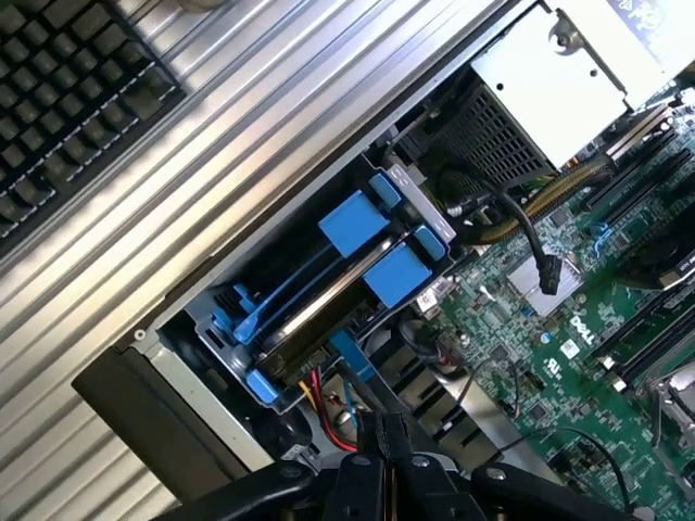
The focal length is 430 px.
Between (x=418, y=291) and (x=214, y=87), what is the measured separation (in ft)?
0.862

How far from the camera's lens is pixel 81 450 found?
364 millimetres

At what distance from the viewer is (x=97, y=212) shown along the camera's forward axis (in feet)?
1.163

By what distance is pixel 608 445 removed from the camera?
352 mm

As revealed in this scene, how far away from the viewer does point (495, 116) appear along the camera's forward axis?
0.659 ft

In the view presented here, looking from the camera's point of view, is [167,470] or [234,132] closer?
[167,470]

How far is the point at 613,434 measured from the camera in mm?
351

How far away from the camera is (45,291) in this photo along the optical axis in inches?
14.01

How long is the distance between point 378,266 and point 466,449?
0.149 metres

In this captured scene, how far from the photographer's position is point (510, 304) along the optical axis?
0.344m

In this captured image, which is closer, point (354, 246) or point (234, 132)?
point (354, 246)

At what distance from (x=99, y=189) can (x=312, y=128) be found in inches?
7.27

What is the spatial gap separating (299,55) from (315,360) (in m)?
0.272

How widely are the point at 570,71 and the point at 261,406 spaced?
0.704 feet

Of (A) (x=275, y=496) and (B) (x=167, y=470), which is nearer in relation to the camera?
(A) (x=275, y=496)

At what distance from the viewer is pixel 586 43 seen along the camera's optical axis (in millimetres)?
190

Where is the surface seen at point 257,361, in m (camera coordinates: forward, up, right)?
(0.211, -0.048, -0.044)

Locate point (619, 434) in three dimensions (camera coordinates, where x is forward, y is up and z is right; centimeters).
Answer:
(35.1, -14.1, 22.7)

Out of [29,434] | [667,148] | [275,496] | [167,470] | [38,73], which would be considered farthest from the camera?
[29,434]

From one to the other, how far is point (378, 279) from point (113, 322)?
268 mm

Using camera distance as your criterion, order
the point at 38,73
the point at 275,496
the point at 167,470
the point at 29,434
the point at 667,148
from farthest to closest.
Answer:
the point at 29,434 → the point at 667,148 → the point at 38,73 → the point at 167,470 → the point at 275,496

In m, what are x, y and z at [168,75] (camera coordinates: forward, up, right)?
(0.330, 0.148, -0.138)

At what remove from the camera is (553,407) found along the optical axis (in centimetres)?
34.9
